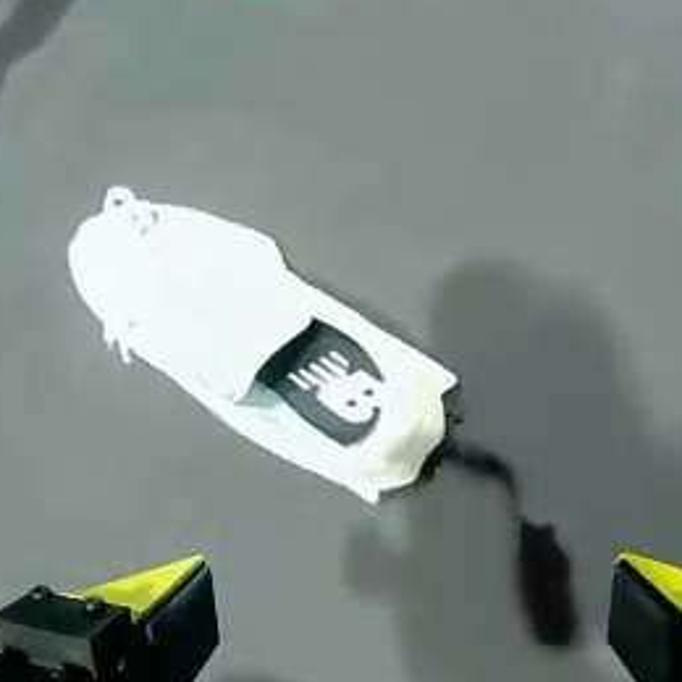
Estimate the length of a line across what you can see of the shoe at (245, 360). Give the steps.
True size ~ 8.3 cm
Opposite edges: (212, 413), (298, 279)
Apparent size = sqrt((298 - 212)**2 + (413 - 279)**2) = 159 px
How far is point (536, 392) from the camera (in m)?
0.342
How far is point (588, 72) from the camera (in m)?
0.360
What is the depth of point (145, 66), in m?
0.402
